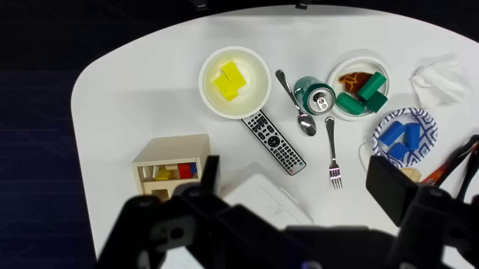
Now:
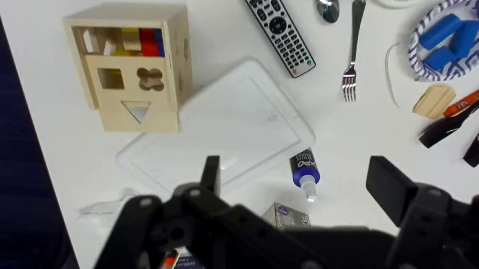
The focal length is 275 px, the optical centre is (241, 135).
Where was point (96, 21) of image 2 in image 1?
[153, 163]
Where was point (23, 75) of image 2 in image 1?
[89, 194]
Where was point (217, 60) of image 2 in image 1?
[232, 168]
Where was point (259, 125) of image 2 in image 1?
[269, 217]
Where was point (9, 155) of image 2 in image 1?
[42, 253]
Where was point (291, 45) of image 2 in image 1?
[285, 153]
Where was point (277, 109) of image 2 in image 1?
[281, 204]
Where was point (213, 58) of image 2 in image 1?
[229, 167]
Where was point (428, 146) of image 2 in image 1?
hidden
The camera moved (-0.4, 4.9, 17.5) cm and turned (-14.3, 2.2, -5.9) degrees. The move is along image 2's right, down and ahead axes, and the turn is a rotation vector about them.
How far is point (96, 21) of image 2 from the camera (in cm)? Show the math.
In image 1: (153, 163)
Lens distortion: small
With the camera's turn undone = (153, 163) rotated by (14.3, -2.2, 5.9) degrees = (141, 84)
Disparity in y = 84 - 21 = 63 px
Pixels from centre = 84 - 135 = -51 px
Depth = (focal length × move down - pixels from centre × move ahead) / disparity = (275 × 4.9 - (-51) × 17.5) / 63 = (1347.5 - (-892.5)) / 63 = 2240 / 63 = 35.6 cm
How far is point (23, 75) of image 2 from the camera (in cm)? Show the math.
In image 1: (89, 194)
Lens distortion: small
With the camera's turn undone = (89, 194) rotated by (14.3, -2.2, 5.9) degrees = (76, 109)
Disparity in x = 76 - 23 = 53 px
Pixels from centre = 76 - 241 = -165 px
Depth = (focal length × move right - pixels from centre × move ahead) / disparity = (275 × (-0.4) - (-165) × 17.5) / 53 = (-110 - (-2887.5)) / 53 = 2777.5 / 53 = 52.4 cm
